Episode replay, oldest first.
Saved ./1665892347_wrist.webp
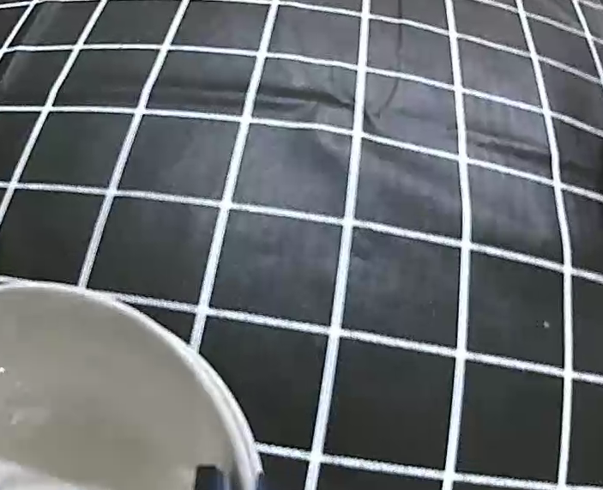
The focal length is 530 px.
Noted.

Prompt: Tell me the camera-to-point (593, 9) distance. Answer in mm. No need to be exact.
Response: 321

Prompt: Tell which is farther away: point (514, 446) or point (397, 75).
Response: point (397, 75)

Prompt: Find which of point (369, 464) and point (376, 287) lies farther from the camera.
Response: point (376, 287)

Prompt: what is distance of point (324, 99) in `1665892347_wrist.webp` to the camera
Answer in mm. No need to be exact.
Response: 248

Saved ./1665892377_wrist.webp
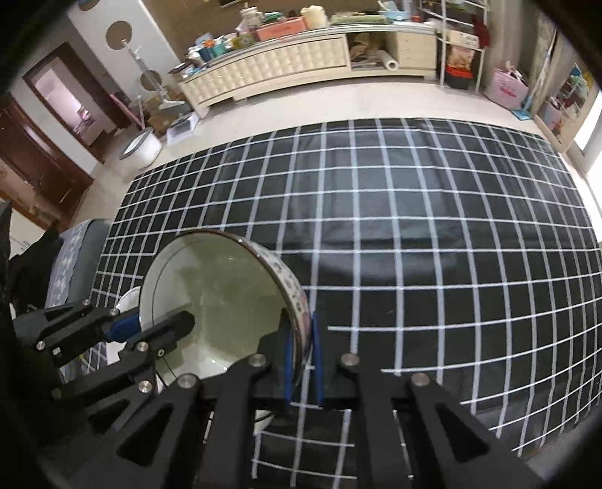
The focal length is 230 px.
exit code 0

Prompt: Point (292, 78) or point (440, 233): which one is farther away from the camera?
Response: point (292, 78)

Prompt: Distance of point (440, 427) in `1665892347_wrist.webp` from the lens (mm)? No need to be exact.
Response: 182

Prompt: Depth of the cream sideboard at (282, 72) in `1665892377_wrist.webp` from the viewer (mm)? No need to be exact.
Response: 1128

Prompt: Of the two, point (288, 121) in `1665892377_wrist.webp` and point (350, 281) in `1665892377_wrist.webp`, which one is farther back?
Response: point (288, 121) in `1665892377_wrist.webp`

